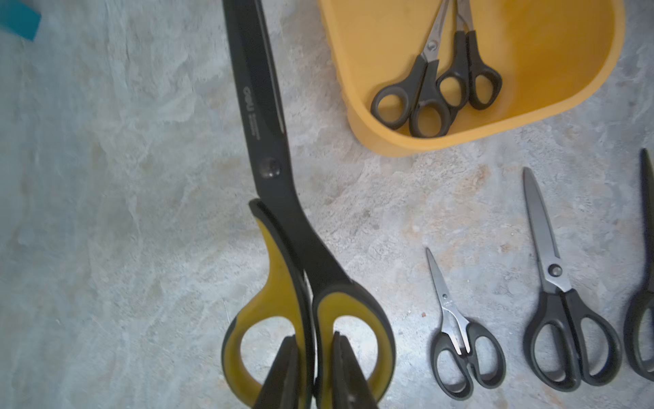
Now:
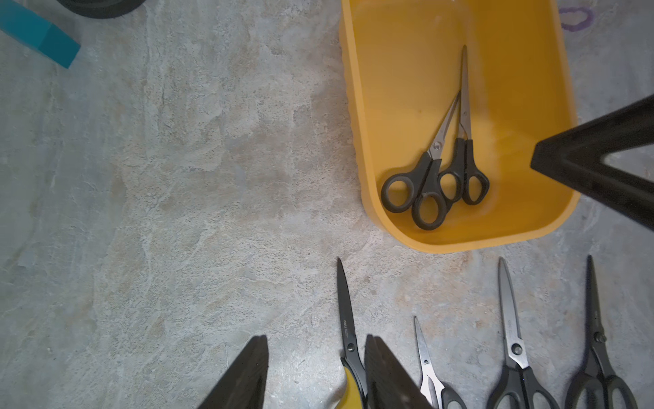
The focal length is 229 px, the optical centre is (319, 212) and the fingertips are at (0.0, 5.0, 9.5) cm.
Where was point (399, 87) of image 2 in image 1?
out of view
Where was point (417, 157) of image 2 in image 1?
[410, 64]
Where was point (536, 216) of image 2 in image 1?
[564, 87]
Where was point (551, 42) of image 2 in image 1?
out of view
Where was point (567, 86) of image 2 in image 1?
out of view
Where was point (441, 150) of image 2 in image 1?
[438, 50]
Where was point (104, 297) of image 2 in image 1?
[100, 265]
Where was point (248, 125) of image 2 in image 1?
[217, 65]
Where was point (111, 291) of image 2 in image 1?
[106, 258]
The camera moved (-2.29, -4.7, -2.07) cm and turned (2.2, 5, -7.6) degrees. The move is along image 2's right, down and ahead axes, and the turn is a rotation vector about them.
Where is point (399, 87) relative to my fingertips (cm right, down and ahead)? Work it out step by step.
Match in image 1: out of view, so can't triangulate
Estimated depth ≈ 22.4 cm
Right of the camera ≈ 7.9 cm
Down from the camera ≈ -11.4 cm
From the fingertips = (right, down, depth) - fingertips = (7.9, -11.4, 22.4) - (0.0, 5.0, 9.5) = (7.9, -16.4, 12.9) cm
Would closing now pinch that exact spot? no
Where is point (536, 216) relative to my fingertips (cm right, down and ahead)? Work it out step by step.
Match in image 1: (564, 87)
Lens distortion: small, but non-square pixels can throw off triangulation
Estimated depth ≈ 18.0 cm
Right of the camera = (x - centre x) · depth / focal length = (536 - 319) · 18.0 / 229 = 17.1 cm
Down from the camera = (y - centre y) · depth / focal length = (216 - 212) · 18.0 / 229 = 0.3 cm
From the fingertips = (right, down, depth) - fingertips = (17.1, 0.3, 18.0) - (0.0, 5.0, 9.5) = (17.1, -4.7, 8.5) cm
Would closing now pinch that exact spot? no
